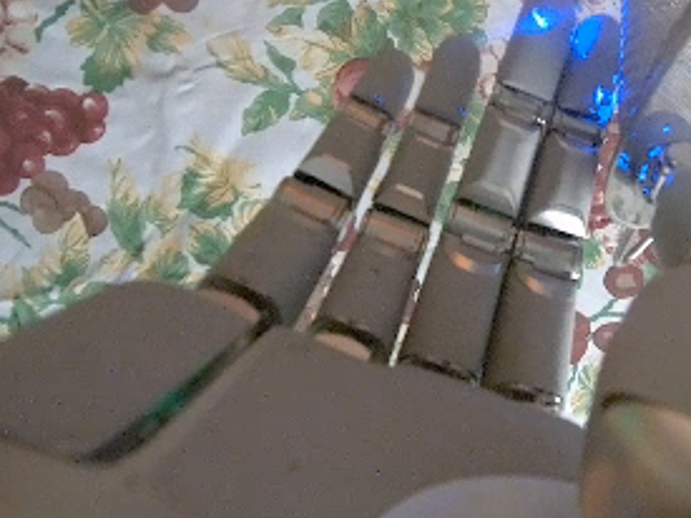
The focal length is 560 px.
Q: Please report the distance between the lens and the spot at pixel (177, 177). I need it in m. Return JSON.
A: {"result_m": 0.422}
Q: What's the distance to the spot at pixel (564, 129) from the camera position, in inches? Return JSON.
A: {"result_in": 4.6}
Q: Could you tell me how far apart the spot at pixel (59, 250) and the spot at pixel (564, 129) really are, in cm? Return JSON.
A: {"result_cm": 37.6}
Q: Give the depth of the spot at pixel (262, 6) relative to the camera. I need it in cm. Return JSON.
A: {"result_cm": 42.1}
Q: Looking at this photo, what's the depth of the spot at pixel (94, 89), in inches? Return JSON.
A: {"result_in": 16.8}
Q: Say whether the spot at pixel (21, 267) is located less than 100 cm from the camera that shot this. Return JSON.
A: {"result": true}
